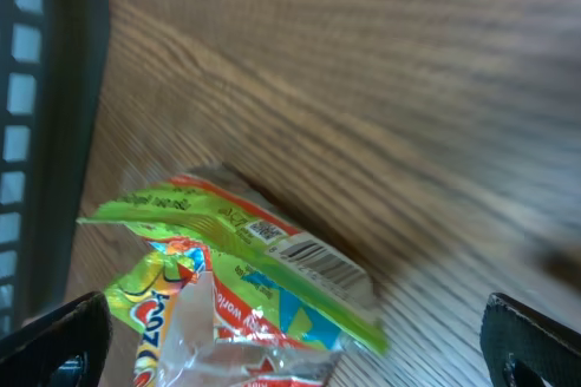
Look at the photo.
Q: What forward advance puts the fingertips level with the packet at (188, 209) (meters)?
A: Approximately 0.058 meters.
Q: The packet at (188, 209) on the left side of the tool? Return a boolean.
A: true
